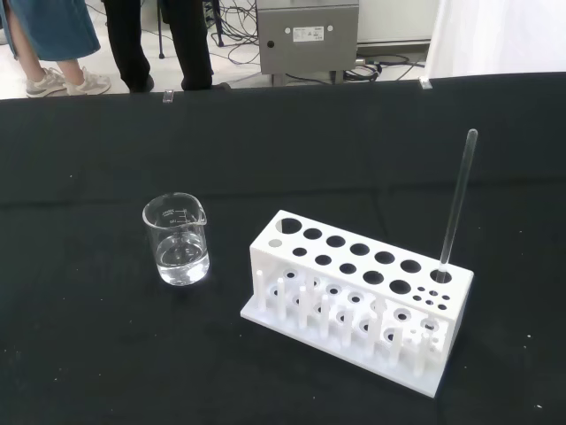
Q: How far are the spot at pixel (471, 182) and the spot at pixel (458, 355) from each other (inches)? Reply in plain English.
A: That's roughly 12.7 in.
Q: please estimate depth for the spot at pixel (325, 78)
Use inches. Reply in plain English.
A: Roughly 109.2 in.
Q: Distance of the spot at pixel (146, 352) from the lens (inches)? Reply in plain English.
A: Roughly 23.7 in.
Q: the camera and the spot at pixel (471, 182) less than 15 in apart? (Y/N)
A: N
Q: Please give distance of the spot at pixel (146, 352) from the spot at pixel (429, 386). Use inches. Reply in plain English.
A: Close to 12.0 in.
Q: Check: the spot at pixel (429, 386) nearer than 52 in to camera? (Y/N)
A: Y
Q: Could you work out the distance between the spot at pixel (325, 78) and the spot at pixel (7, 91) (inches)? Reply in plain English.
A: 62.2 in or so.
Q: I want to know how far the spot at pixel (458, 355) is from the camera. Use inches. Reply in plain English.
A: Approximately 23.1 in.
